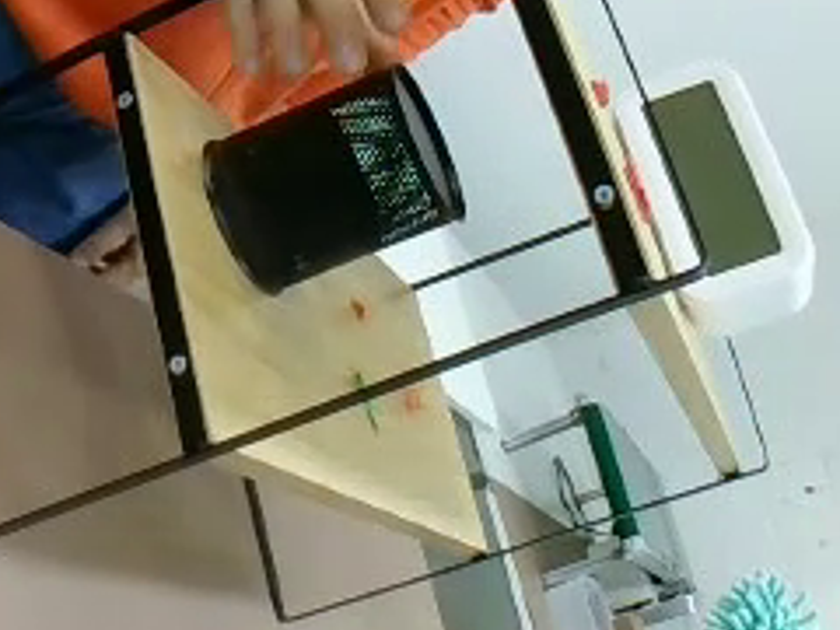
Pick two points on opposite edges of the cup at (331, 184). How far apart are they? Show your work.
Real size ≈ 7.8 cm
Opposite edges: (302, 110), (360, 257)
Apparent size = sqrt((360 - 302)^2 + (257 - 110)^2) = 158 px
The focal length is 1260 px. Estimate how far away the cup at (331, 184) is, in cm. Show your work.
Depth = focal length * real size / apparent size = 1260 * 7.8 / 158 = 62.2 cm
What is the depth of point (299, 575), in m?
1.039
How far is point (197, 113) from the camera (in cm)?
63.6
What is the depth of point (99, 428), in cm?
80.8
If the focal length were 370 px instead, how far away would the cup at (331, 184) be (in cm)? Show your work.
Depth = focal length * real size / apparent size = 370 * 7.8 / 158 = 18.3 cm
